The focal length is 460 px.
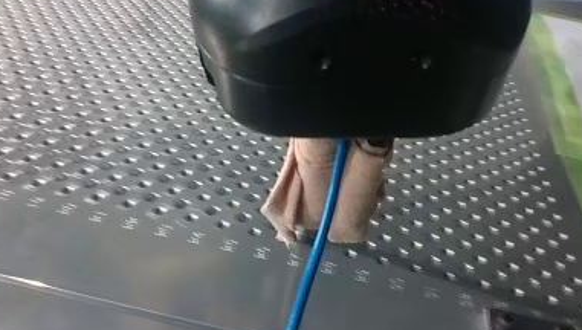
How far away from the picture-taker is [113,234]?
27.2 cm

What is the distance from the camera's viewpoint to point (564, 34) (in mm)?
668

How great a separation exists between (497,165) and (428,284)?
0.510ft

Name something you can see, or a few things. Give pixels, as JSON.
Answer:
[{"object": "blue cable", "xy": [307, 281]}]

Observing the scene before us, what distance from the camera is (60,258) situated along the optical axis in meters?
0.253

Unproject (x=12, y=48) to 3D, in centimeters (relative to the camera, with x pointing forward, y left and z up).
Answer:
(44.3, 25.7, 10.8)

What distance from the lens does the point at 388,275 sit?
0.269 metres

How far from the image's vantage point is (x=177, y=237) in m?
0.275

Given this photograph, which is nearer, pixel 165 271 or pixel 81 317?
pixel 81 317

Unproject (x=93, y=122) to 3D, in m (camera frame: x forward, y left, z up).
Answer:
(0.362, 0.150, 0.032)

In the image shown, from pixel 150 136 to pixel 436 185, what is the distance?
21.7 cm

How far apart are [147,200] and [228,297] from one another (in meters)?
0.092

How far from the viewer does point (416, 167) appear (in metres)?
0.359

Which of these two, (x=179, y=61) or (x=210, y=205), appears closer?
(x=210, y=205)

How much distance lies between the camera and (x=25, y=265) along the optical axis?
24.8cm

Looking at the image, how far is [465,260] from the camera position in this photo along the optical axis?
0.285 metres

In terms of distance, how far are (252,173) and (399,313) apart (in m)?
0.141

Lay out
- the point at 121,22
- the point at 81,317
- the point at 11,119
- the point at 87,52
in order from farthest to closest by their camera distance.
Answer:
the point at 121,22 → the point at 87,52 → the point at 11,119 → the point at 81,317
